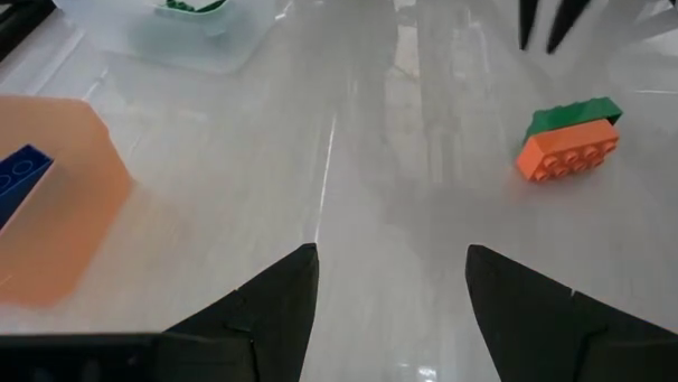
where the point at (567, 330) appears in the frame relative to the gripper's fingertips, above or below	below
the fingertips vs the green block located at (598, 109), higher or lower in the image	lower
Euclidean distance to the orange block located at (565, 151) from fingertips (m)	0.205
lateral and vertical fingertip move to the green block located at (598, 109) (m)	right: 0.170; up: 0.024
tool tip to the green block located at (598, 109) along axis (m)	0.184
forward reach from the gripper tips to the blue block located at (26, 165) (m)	0.157
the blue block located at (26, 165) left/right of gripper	left
